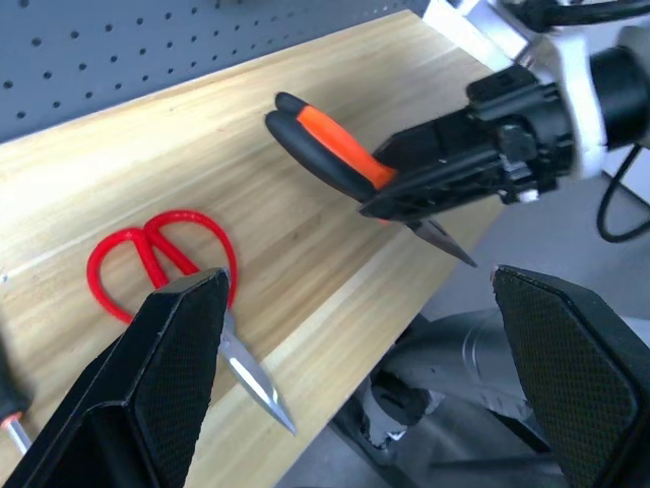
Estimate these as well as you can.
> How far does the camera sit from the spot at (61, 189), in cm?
about 28.0 centimeters
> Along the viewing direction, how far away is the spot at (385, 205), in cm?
about 23.0 centimeters
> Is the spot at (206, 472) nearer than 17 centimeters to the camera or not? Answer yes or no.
no
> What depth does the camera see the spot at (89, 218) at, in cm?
about 27.5 centimeters
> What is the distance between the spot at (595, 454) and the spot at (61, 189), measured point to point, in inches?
about 12.7 inches
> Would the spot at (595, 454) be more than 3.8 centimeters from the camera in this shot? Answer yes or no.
yes
